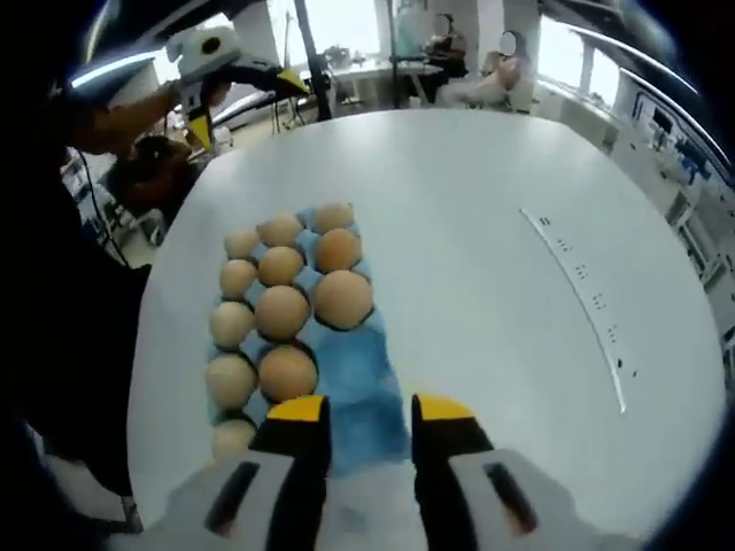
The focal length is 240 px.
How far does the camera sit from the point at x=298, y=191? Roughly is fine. about 11 inches
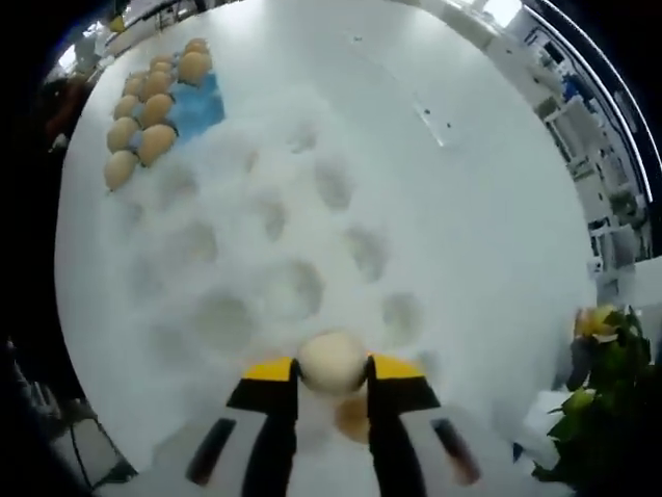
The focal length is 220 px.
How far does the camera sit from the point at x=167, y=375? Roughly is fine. about 5 inches
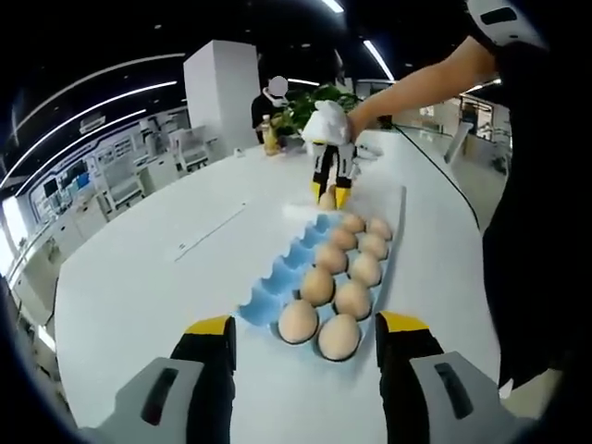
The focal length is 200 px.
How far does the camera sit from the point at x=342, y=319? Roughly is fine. about 7 inches
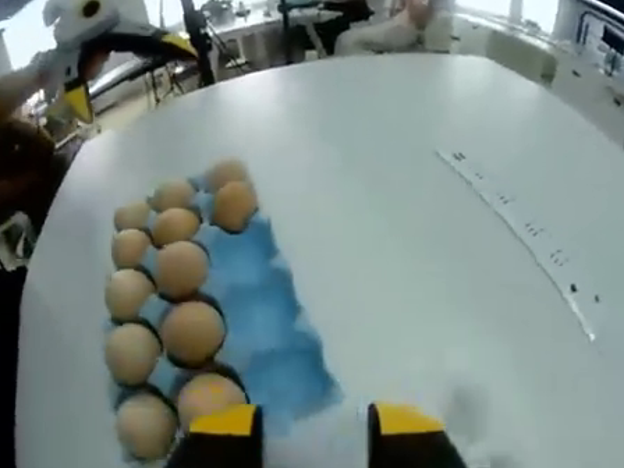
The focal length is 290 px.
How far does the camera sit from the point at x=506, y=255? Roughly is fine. about 10 inches
